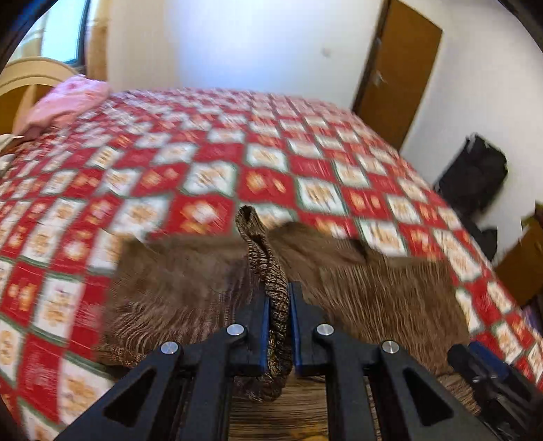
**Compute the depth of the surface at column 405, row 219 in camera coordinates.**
36.8 centimetres

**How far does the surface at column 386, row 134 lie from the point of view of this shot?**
214.7 centimetres

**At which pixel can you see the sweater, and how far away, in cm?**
column 379, row 291, 22.3 centimetres

